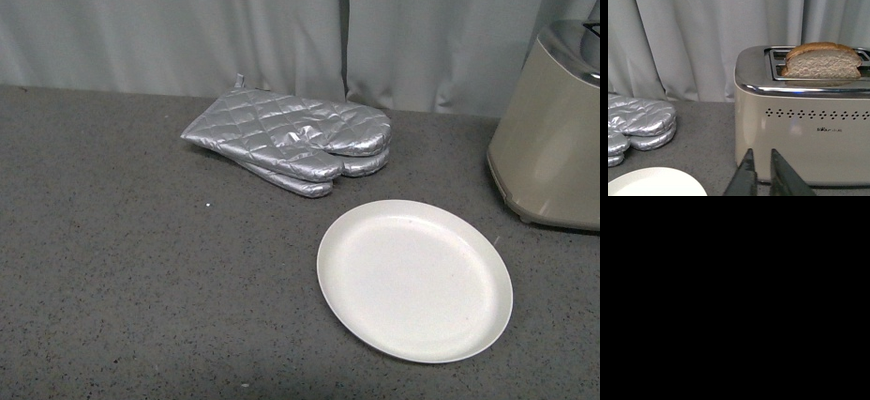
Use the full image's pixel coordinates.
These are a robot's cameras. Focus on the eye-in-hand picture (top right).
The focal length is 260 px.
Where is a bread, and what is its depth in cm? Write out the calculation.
Position in the image: (823, 62)
Endpoints: (786, 60), (862, 61)
Apparent span = sqrt((862 - 786)^2 + (61 - 60)^2) = 76 px
Physical span ≈ 9.5 cm
Depth = focal length * physical span / apparent span = 260 * 9.5 / 76 = 32.5 cm
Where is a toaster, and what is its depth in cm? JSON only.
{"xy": [828, 126], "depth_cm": 33.9}
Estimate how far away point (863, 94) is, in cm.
31.4
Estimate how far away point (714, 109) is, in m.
0.602
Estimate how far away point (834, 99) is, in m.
0.317
